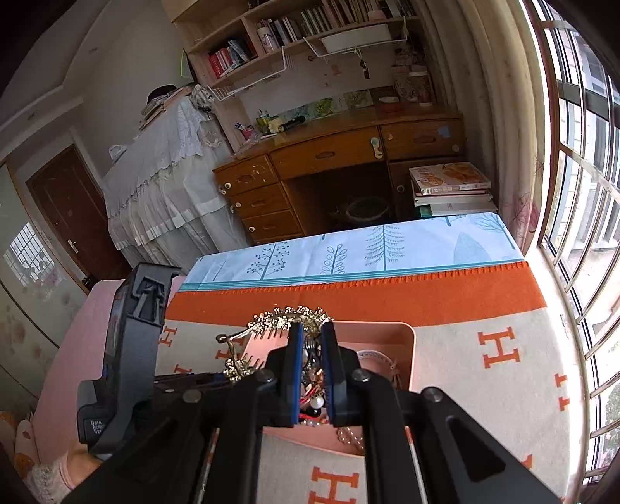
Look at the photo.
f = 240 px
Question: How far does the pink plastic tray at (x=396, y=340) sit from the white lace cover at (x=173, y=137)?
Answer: About 145.6 cm

